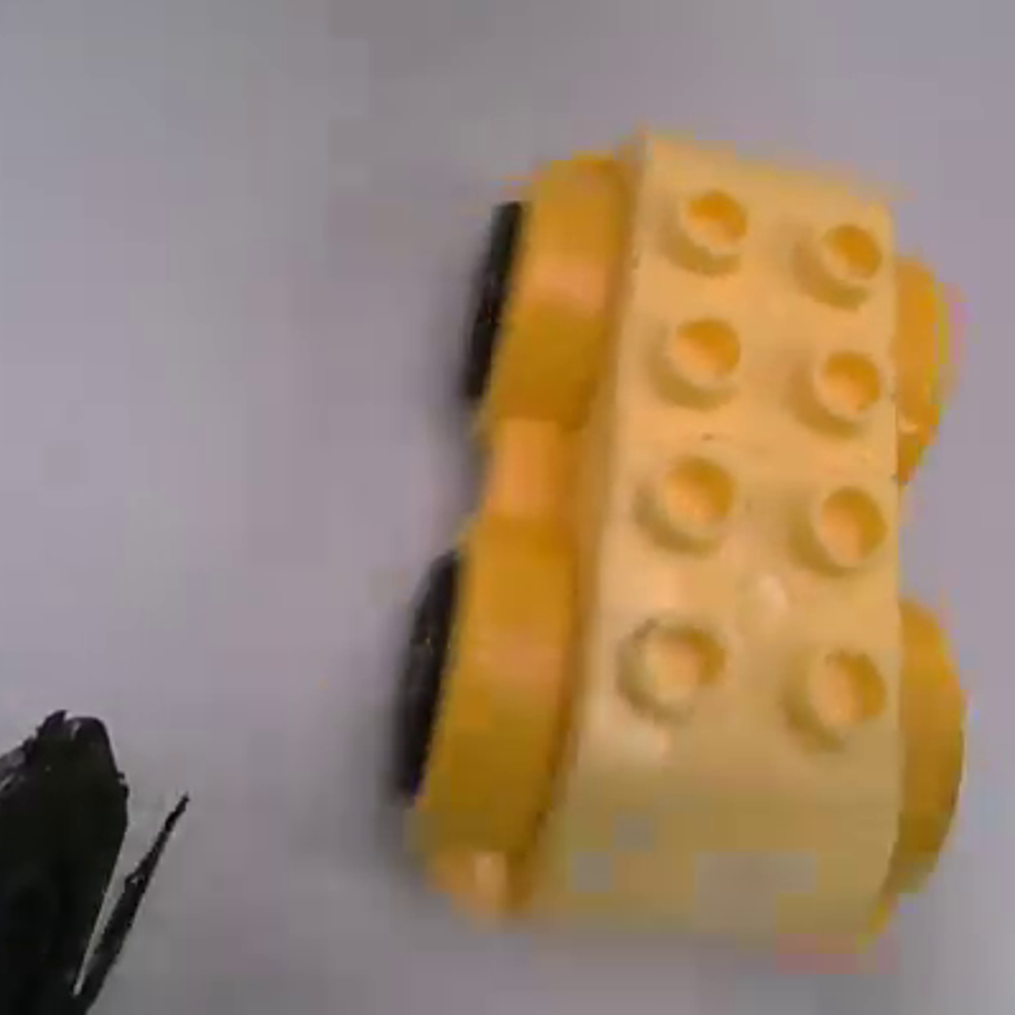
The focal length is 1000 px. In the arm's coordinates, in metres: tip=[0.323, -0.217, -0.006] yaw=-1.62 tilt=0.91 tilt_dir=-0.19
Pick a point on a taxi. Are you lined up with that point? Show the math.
Taxi: at (738, 532)
Where the gripper would land if lowered vertically: (599, 774)
Error right in the image ≈ 0.013 m
Error up in the image ≈ 0.023 m
Image right, in the arm's axes = (cos(yaw), sin(yaw)) = (cos(-1.62), sin(-1.62)) = (-0.049, -0.999)
Image up, in the arm's axes = (-sin(yaw), cos(yaw)) = (0.999, -0.049)
Move = error right × image right + error up × image up = 0.013 × (-0.049, -0.999) + 0.023 × (0.999, -0.049) = (0.022, -0.014) m
Target = tip + move = (0.323, -0.217) + (0.022, -0.014) = (0.345, -0.231) m
Distance to move = √(0.022² + (-0.014)²) = 0.026 m
Lined up (within 0.02 m)? 0.026 ≥ 0.02, so no
